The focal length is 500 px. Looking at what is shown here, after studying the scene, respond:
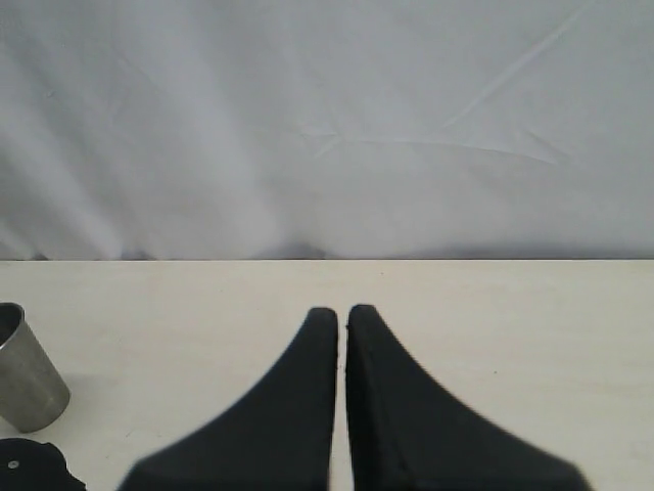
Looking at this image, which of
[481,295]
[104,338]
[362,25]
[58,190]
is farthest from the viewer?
[58,190]

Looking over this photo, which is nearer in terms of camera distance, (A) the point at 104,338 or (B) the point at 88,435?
(B) the point at 88,435

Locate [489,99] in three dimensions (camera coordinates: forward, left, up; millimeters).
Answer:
(527, -170, 130)

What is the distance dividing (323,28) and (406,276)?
31.2cm

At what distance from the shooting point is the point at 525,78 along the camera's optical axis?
1.658 ft

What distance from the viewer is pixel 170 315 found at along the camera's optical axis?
676 millimetres

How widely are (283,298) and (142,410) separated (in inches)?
8.15

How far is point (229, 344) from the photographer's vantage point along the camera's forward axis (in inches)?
23.96

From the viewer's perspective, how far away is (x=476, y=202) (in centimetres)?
60.8

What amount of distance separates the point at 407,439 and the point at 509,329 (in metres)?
0.520

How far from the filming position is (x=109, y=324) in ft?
2.260

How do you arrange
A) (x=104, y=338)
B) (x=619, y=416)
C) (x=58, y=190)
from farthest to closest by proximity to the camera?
(x=58, y=190) > (x=104, y=338) > (x=619, y=416)

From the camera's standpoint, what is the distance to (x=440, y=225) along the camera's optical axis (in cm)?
64.3

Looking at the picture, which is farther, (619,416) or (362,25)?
(362,25)

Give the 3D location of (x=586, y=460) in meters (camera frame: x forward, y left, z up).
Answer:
(0.417, -0.213, -0.194)

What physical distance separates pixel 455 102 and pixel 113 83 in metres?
0.404

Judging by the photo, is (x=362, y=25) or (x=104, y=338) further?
(x=104, y=338)

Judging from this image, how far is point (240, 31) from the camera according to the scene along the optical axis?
53.7 centimetres

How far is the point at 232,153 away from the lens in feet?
2.115

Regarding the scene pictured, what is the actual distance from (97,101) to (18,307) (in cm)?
26.3

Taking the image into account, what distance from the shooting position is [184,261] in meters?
0.776

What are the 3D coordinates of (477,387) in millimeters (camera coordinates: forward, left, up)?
(493, -147, -158)

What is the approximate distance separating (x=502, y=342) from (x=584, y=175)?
0.668 ft
